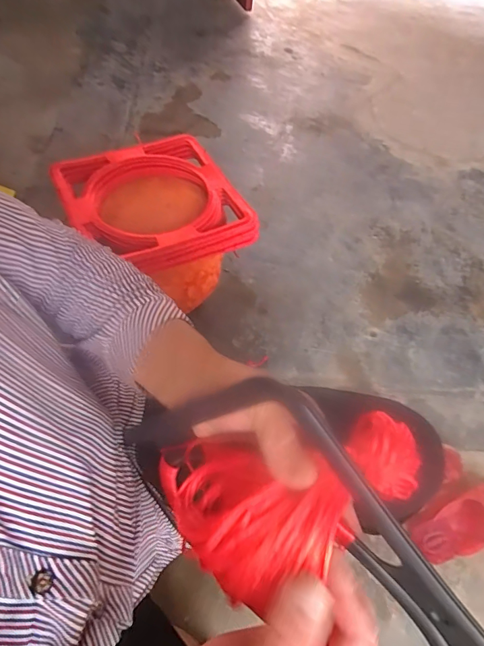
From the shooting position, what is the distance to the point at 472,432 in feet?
2.98

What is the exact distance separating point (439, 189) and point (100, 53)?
1405 millimetres

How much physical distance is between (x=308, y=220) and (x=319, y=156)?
0.32m

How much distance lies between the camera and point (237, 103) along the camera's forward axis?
1.69m

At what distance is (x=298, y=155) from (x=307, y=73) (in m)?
0.71

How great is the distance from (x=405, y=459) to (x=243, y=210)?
0.68 metres

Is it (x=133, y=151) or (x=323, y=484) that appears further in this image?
(x=133, y=151)

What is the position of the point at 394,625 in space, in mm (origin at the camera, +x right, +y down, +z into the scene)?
(252, 500, 688)

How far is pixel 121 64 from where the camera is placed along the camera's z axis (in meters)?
1.75

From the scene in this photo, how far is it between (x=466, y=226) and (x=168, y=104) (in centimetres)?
118.3

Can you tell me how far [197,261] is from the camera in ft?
2.71

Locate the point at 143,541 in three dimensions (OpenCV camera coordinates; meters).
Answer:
(-0.099, 0.219, 0.417)

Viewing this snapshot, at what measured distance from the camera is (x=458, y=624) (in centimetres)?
21.3

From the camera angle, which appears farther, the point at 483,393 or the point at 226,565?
the point at 483,393

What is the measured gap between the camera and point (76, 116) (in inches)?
56.30

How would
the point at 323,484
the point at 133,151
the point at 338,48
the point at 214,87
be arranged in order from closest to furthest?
the point at 323,484
the point at 133,151
the point at 214,87
the point at 338,48

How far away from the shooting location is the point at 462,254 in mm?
1244

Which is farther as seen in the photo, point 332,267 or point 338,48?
point 338,48

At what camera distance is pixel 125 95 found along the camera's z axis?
5.411ft

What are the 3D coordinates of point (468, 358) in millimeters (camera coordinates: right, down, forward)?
(569, 89, 1044)

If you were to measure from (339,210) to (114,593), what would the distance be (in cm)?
120.5

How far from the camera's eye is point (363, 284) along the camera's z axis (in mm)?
1156

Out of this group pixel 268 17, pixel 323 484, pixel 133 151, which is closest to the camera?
pixel 323 484
